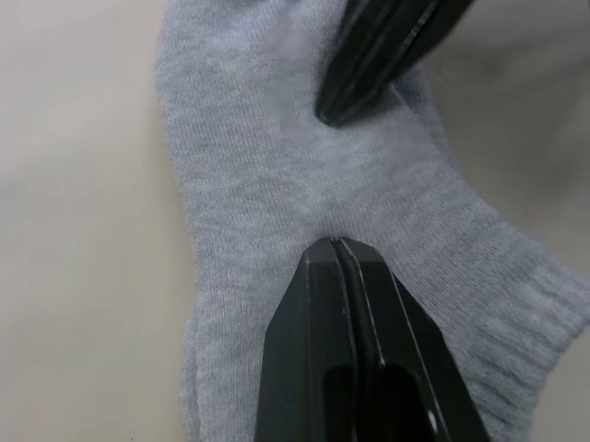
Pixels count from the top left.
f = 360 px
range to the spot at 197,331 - 0.083 meters
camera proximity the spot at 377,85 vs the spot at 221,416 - The spot at 221,416
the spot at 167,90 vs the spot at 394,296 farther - The spot at 167,90
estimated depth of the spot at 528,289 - 0.078 meters
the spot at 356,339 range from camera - 0.063 meters
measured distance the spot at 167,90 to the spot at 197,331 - 0.071 meters
